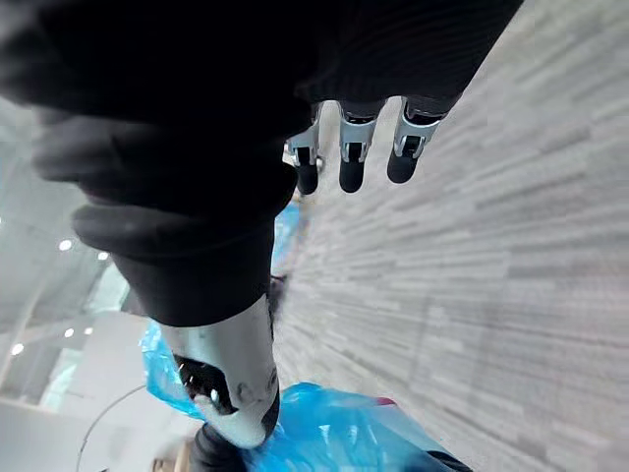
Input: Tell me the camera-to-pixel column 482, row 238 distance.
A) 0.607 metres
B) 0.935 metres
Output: B
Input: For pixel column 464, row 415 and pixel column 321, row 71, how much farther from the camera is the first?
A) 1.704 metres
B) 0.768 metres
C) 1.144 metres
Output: B
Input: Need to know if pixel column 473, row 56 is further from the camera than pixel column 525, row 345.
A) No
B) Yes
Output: A
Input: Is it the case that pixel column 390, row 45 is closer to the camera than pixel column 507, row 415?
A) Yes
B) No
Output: A
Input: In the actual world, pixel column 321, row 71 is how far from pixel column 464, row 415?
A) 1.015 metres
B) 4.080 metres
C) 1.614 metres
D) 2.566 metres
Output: A
